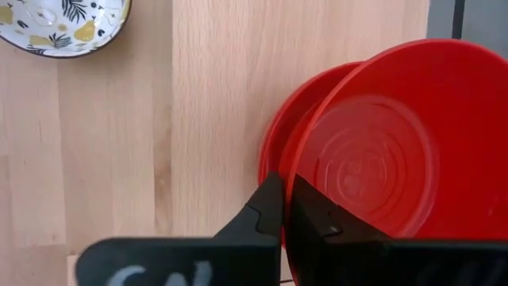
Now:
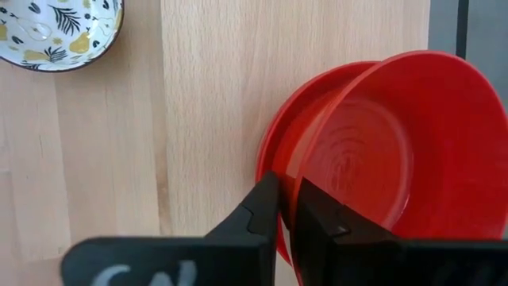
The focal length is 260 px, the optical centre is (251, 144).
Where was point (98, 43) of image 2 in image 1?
[103, 32]
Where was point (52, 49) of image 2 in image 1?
[57, 36]
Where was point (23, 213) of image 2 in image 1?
[19, 198]
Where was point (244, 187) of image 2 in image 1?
[244, 180]
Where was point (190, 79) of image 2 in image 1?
[197, 70]
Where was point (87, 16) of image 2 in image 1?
[93, 5]
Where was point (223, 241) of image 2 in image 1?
on the gripper
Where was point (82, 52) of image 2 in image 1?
[87, 40]
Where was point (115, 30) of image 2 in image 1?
[122, 20]
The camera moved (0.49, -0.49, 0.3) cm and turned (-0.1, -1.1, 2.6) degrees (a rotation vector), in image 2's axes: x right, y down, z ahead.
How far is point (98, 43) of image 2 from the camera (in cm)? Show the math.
In image 1: (103, 32)
Lens distortion: small
Without the rotation = (103, 32) rotated by (0.1, 1.1, -2.6) degrees = (105, 39)
Parallax in x = 105 − 98 = 7 px, too small to triangulate
Estimated depth ≈ 26.4 cm
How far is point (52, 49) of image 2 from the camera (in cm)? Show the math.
In image 1: (57, 36)
Lens distortion: small
Without the rotation = (57, 36) rotated by (0.1, 1.1, -2.6) degrees = (60, 46)
Parallax in x = 60 − 52 = 8 px, too small to triangulate
Estimated depth ≈ 25.5 cm
